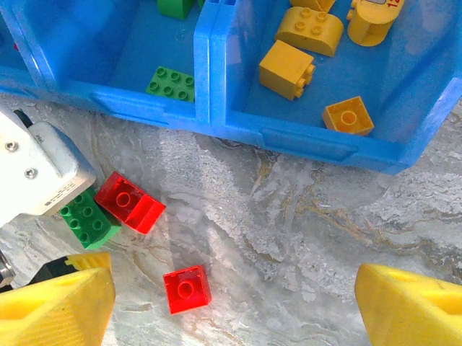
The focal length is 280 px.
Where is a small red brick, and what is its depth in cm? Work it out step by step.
Location: (187, 289)
Edges: (166, 294), (208, 284)
Apparent size = √((208 − 166)² + (294 − 284)²) = 43 px
True size ≈ 3.5 cm
Distance from the camera = focal length × true size / apparent size = 280 × 3.5 / 43 = 22.8 cm
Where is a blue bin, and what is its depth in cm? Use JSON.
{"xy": [216, 122], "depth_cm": 22.2}
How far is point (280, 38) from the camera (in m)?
0.285
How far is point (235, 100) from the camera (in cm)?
23.3
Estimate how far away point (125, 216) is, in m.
0.250
